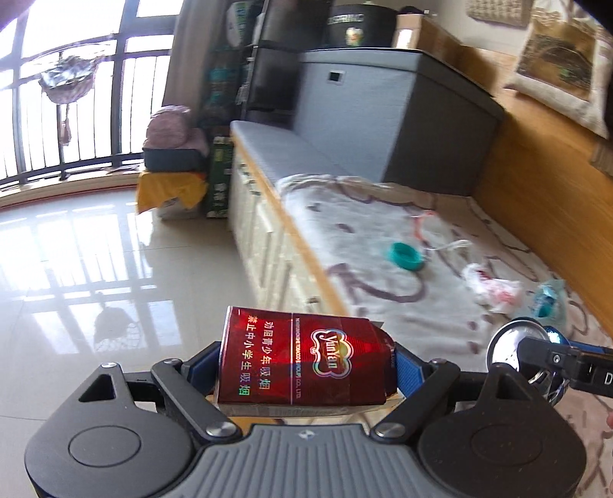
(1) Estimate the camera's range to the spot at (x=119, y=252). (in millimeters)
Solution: I'd estimate 1097 mm.
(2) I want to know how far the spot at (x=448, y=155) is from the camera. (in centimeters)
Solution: That's 61.4 cm.
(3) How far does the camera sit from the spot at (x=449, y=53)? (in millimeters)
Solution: The depth is 625 mm.
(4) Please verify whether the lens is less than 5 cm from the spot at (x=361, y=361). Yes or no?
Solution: no
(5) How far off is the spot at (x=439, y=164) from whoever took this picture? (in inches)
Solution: 24.6 in from the camera.
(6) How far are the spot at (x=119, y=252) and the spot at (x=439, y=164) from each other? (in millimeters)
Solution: ~1285 mm
